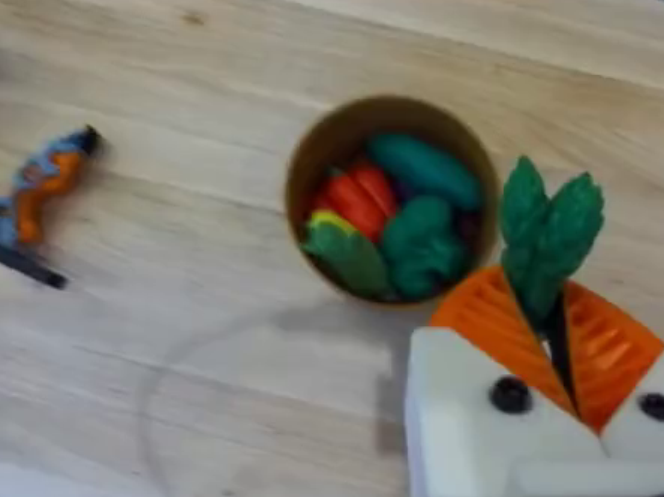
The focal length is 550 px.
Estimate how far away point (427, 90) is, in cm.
46.4
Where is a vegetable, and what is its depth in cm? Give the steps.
Pixel: (414, 162)
Edge pixels: (368, 144), (480, 193)
Apparent size = √((480 − 368)² + (193 − 144)²) = 122 px
Physical size ≈ 8.7 cm
Distance from the camera = focal length × physical size ÷ apparent size = 550 × 8.7 ÷ 122 = 39.2 cm
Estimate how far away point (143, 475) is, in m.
0.40
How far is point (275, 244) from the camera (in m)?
0.43
